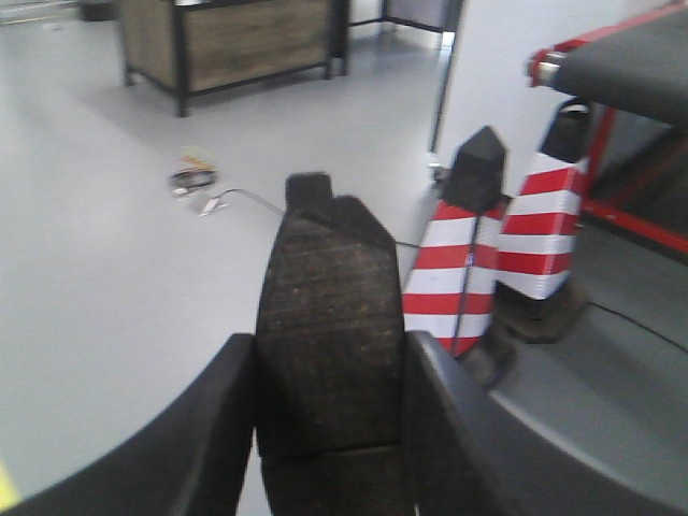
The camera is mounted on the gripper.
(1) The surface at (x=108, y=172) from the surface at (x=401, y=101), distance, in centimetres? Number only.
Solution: 171.9
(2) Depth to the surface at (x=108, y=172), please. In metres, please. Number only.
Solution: 2.313
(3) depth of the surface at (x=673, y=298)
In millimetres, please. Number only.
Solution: 1749
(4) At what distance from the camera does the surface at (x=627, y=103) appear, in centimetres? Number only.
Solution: 119.1
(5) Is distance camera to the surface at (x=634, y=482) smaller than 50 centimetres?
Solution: no
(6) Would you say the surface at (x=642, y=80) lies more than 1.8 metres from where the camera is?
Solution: no
